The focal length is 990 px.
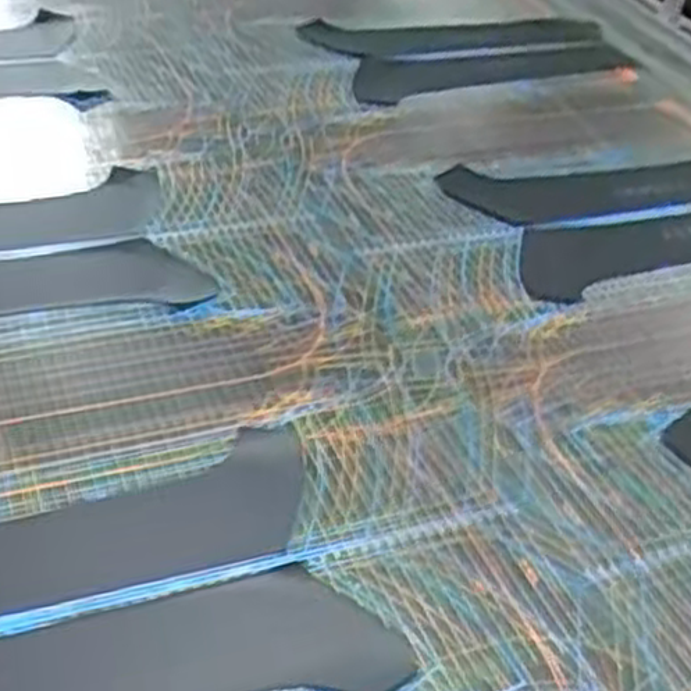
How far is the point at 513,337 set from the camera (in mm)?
888

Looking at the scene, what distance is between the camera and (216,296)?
0.88 metres

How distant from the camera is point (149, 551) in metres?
0.65

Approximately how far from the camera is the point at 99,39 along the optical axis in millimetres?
1297

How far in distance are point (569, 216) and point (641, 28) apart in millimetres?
492

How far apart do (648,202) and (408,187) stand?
0.839 feet

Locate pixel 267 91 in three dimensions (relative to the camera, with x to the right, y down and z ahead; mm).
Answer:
(-100, -319, 1272)

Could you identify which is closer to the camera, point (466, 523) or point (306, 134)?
point (466, 523)

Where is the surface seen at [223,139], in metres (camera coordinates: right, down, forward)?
(-0.136, -0.225, 1.101)

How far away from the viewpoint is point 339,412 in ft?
2.56

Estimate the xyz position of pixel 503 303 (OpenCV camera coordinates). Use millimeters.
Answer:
(142, -36, 918)

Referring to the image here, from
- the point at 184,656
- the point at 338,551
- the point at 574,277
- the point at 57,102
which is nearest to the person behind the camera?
the point at 184,656

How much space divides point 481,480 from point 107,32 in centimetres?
88.5

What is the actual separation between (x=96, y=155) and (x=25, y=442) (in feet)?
1.46

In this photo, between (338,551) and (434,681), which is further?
(338,551)

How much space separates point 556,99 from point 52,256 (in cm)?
70.0

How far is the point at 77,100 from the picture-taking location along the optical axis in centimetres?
114.3

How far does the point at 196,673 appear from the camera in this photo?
0.60 meters

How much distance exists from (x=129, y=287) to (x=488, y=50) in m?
0.74

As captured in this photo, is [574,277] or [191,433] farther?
[574,277]

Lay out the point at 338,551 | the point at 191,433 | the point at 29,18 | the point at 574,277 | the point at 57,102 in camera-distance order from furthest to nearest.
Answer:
1. the point at 29,18
2. the point at 57,102
3. the point at 574,277
4. the point at 191,433
5. the point at 338,551

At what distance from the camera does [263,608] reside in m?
0.63

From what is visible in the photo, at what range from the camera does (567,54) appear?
4.755ft
